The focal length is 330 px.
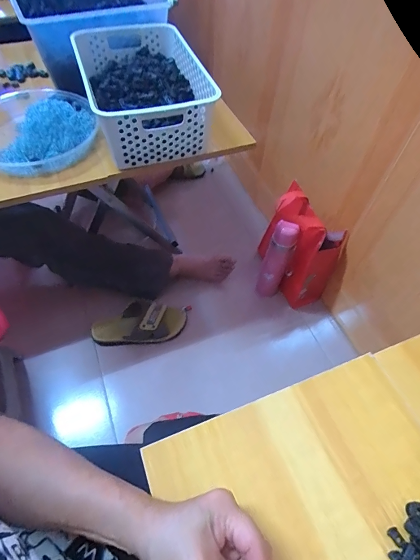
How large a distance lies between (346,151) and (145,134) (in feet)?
1.555

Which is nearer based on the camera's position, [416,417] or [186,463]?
[186,463]

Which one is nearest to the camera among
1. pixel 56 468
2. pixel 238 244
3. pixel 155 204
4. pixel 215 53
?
pixel 56 468

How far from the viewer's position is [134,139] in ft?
1.755

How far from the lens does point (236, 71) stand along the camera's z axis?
1.058 meters

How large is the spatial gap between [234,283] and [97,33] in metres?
0.712

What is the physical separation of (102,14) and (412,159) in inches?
26.23

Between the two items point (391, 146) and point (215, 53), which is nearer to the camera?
point (391, 146)

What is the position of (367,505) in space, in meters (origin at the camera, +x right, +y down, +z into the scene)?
(0.156, 0.224, 0.330)

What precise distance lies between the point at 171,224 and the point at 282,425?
1.174 m

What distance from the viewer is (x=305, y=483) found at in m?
0.339

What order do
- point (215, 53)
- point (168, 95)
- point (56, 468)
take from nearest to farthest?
1. point (56, 468)
2. point (168, 95)
3. point (215, 53)

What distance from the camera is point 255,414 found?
0.372 metres

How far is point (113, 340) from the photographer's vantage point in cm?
91.9

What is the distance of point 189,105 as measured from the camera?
0.522 m

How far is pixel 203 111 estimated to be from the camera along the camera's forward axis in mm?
543

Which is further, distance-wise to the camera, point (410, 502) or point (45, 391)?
point (45, 391)

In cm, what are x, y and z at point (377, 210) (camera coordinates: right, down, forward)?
(36.5, -15.2, 72.3)

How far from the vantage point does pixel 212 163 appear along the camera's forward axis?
134.7 cm

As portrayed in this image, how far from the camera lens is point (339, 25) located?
0.662 meters

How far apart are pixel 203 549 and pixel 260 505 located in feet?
0.313

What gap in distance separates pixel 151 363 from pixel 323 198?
0.648 m

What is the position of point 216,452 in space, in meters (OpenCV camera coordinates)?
(0.006, 0.184, 0.354)
